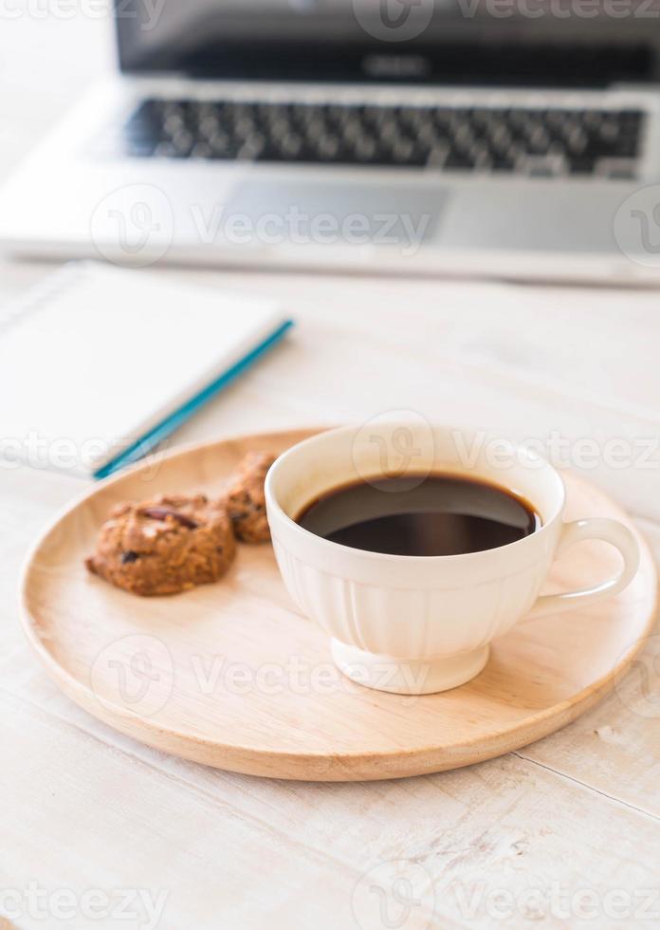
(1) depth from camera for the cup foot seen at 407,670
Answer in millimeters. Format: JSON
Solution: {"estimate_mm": 592}
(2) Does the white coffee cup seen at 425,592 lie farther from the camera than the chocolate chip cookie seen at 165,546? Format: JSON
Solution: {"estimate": false}
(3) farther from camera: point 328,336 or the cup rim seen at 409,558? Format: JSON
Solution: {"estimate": "point 328,336"}
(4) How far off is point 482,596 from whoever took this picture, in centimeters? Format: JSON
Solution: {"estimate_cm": 56.3}
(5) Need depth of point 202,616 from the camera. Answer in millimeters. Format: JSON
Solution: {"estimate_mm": 638}
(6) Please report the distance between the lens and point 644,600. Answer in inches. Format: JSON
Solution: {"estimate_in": 25.0}
